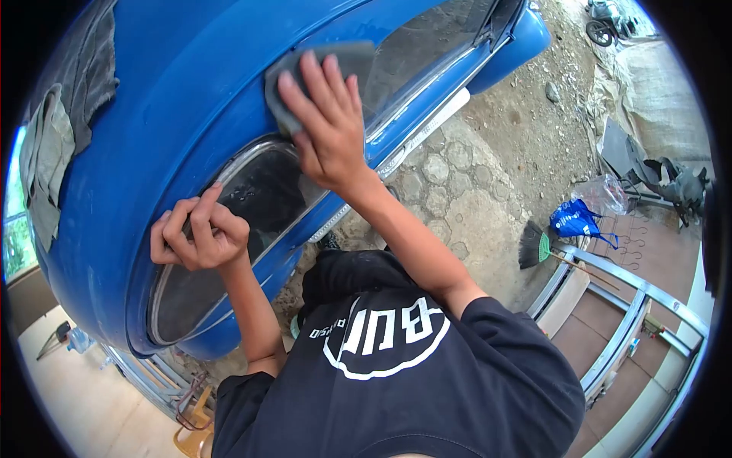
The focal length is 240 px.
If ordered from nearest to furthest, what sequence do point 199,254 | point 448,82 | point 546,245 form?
point 199,254, point 448,82, point 546,245

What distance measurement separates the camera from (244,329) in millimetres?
310

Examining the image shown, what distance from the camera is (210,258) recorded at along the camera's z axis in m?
0.183

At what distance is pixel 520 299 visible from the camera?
1546 millimetres

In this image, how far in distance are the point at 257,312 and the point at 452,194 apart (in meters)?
1.372

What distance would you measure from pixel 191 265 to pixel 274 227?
0.264 meters

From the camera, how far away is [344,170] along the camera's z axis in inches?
9.55

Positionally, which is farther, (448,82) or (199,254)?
(448,82)

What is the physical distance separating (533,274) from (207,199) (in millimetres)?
2033

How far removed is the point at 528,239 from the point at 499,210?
0.369 meters

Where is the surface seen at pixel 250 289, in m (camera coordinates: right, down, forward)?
(-0.148, 0.067, 0.277)

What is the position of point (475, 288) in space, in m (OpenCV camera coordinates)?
(0.164, 0.074, 0.313)

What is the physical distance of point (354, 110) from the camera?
221mm

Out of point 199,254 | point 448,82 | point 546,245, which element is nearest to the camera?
point 199,254

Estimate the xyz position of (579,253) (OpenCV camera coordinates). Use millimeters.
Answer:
(1665, 115, 1221)

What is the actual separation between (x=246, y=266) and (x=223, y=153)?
0.495 feet

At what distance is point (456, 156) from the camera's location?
134.8 centimetres

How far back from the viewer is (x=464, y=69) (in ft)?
1.666

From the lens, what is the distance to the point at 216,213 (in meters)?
0.180

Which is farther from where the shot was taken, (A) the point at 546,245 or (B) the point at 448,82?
(A) the point at 546,245

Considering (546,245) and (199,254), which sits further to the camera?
(546,245)

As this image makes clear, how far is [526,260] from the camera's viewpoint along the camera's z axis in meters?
1.494

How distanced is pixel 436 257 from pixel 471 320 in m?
0.103
